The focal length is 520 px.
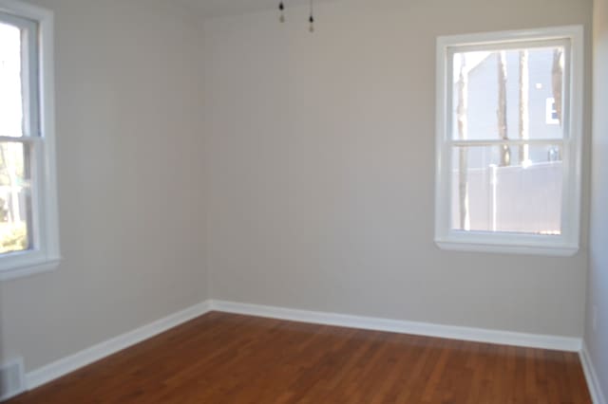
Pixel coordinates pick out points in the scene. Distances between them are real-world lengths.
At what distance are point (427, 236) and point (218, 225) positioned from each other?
1.90m

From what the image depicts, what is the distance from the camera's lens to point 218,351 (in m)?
3.79

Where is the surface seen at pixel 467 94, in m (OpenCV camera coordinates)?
(1.25, -0.82, 4.00)

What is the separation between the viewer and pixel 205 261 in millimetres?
4855

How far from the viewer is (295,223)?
14.9 feet

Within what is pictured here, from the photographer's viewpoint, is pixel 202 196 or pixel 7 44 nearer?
pixel 7 44

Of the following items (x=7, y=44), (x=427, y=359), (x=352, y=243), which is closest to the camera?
(x=7, y=44)

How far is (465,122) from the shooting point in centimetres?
403

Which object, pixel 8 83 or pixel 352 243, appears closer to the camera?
pixel 8 83

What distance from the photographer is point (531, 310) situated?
3.85 metres

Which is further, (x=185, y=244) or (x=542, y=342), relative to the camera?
(x=185, y=244)

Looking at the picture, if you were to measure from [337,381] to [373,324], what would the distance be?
1115 mm

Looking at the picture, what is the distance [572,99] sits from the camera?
3.66 meters

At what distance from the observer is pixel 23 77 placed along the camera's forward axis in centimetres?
311

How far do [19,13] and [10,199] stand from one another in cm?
107

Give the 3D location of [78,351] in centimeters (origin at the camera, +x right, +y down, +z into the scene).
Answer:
(-149, 99, 346)

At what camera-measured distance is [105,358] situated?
3.63 metres

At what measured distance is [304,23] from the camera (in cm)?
441

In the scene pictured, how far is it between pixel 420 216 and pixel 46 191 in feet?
8.73

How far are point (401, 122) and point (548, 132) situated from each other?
42.0 inches

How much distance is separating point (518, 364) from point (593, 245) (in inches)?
36.6

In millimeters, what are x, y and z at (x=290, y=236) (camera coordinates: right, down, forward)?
(-120, 302, 4566)

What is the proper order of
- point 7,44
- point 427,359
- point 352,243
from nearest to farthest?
point 7,44 → point 427,359 → point 352,243
